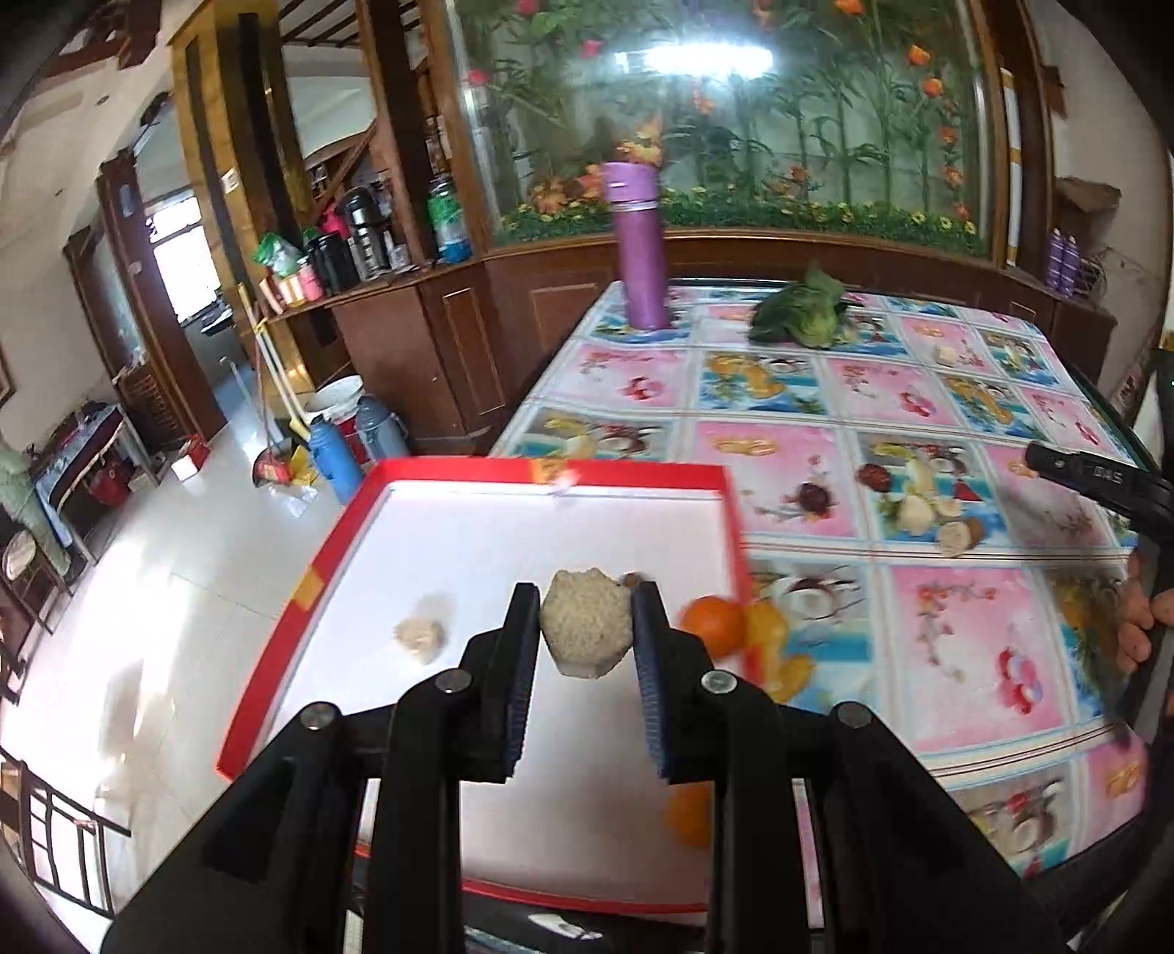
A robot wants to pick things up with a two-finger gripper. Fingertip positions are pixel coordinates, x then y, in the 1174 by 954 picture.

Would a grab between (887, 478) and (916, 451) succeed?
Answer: No

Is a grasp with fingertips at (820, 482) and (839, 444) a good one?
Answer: No

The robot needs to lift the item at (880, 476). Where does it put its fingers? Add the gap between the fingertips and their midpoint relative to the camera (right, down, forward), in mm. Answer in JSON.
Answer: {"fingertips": [[864, 503], [882, 463]], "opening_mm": 60, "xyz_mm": [223, -1, 294]}

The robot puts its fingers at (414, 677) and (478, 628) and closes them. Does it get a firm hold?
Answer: No

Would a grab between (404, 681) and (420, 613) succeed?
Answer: Yes

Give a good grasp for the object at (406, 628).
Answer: [[392, 666], [456, 622]]

